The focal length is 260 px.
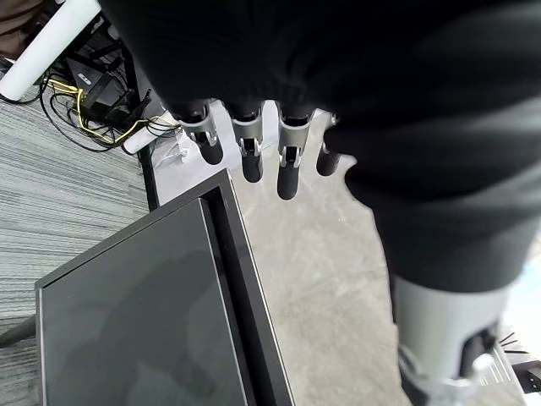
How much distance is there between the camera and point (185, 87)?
0.236 feet

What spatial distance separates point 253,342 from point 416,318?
0.246m

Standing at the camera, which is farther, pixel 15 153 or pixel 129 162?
pixel 129 162

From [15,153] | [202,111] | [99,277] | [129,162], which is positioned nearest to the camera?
[202,111]

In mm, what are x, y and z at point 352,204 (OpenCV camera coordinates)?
(79, -16, 269)

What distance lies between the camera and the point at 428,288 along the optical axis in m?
0.062

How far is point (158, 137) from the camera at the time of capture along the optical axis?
40.36 inches

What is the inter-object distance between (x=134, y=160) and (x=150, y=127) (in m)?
0.144

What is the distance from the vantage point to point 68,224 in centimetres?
74.3

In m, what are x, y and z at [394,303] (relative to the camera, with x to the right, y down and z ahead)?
(0.033, 0.023, 0.074)

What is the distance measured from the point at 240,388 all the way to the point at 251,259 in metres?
0.134

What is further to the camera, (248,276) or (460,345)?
(248,276)

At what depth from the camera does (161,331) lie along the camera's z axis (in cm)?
33.0

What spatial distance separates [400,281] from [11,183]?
3.024ft

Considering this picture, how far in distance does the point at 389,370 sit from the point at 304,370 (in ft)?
0.252

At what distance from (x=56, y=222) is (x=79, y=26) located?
0.501 meters

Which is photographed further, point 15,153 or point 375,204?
point 15,153

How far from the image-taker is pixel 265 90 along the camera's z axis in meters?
0.068

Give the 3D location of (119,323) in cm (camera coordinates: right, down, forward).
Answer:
(-21.2, 14.0, 36.0)

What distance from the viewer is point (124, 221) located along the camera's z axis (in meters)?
0.890

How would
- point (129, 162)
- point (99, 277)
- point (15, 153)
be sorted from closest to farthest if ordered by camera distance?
point (99, 277) → point (15, 153) → point (129, 162)

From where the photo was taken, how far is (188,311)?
0.319 metres

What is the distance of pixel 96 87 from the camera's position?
0.876 m
